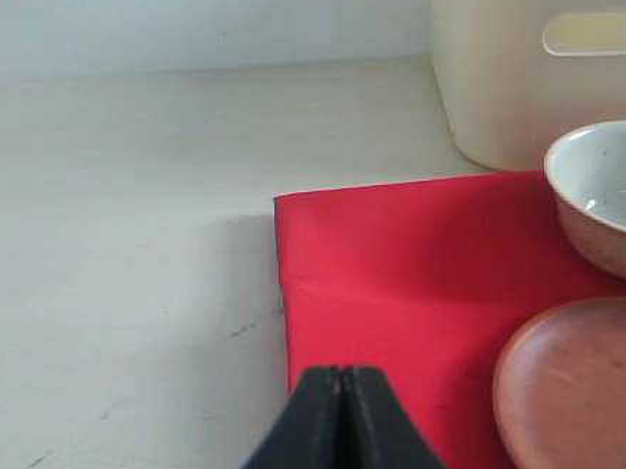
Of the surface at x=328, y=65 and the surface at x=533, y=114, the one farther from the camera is the surface at x=328, y=65.
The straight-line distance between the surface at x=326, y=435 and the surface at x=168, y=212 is 15.6 inches.
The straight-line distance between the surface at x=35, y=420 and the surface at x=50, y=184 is 8.6 inches.
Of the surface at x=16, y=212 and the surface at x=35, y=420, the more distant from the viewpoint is the surface at x=16, y=212.
